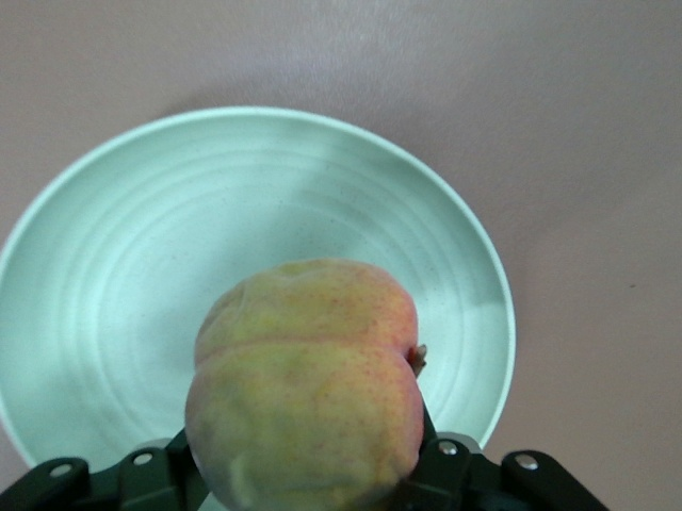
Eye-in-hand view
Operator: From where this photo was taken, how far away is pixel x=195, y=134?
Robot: 6.4 in.
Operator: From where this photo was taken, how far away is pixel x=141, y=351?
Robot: 7.7 in.
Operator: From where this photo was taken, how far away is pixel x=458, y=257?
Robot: 7.4 in.
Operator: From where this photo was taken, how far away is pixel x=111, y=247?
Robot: 7.1 in.
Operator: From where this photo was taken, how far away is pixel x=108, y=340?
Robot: 7.5 in.
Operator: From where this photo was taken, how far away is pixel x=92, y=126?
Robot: 6.7 in.
